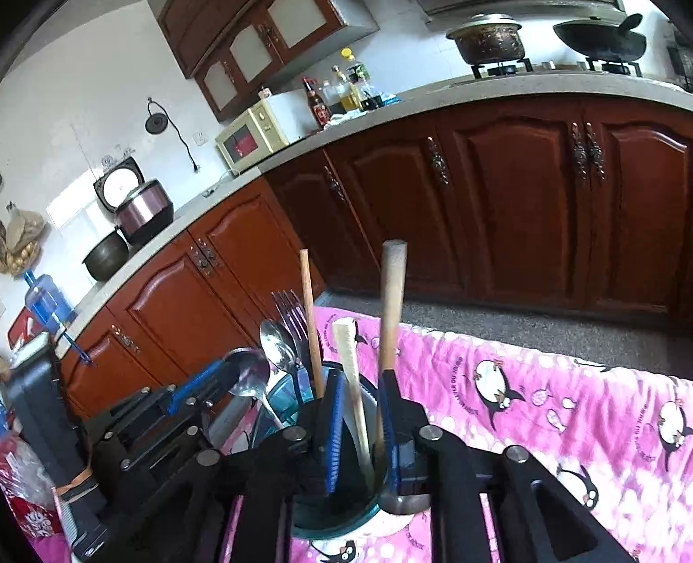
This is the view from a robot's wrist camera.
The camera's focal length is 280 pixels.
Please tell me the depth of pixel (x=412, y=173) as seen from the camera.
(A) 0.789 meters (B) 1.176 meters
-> (A)
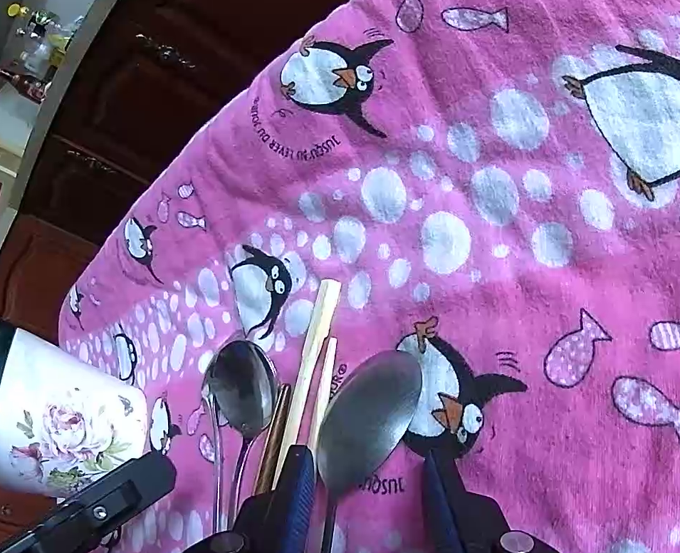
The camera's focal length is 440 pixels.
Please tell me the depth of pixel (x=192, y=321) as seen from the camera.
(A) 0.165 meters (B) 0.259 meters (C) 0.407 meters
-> (B)
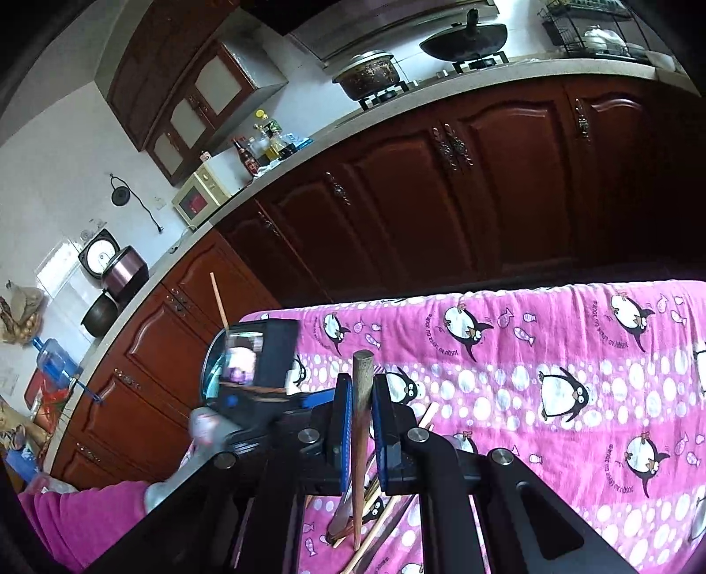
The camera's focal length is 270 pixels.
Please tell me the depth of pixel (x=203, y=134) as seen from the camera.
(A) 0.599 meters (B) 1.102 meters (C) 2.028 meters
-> (B)
